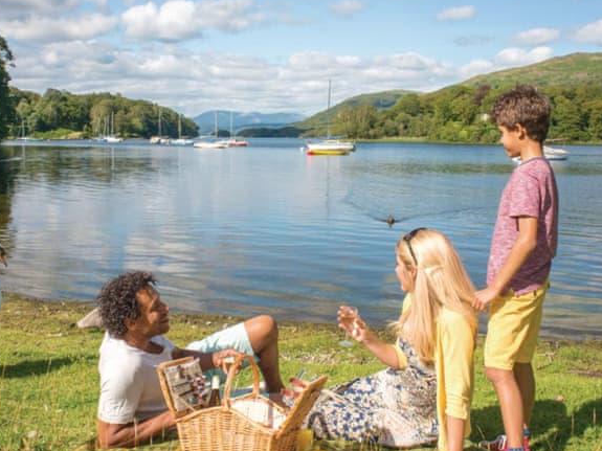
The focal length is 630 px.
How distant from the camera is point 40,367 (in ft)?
24.9

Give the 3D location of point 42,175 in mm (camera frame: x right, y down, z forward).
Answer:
(-22345, -4334, 52854)

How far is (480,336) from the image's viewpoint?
11661 mm

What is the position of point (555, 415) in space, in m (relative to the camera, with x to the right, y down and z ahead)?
(2.46, 1.85, 6.40)

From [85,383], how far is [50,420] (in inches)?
47.2

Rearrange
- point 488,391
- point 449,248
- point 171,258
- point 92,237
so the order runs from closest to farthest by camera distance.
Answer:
point 449,248 → point 488,391 → point 171,258 → point 92,237

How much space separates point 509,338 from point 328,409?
5.09ft

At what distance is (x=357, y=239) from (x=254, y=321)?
18.9 meters

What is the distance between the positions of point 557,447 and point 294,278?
37.1ft

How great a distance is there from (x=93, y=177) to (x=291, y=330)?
45559mm

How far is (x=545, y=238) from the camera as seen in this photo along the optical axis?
486 cm

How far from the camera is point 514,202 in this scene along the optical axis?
4.79 meters

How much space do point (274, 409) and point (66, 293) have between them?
11.1 m

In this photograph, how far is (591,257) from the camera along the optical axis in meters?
20.9

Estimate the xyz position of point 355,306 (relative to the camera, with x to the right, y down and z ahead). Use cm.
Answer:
(120, 179, 1423)

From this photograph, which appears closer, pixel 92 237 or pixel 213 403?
pixel 213 403

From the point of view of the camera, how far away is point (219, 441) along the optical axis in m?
4.61

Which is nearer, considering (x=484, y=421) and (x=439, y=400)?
(x=439, y=400)

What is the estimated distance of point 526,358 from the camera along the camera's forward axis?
5001mm

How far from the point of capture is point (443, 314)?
15.5ft

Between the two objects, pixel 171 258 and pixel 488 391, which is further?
pixel 171 258

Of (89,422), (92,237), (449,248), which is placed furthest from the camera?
(92,237)

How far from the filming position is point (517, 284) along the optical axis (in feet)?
16.1
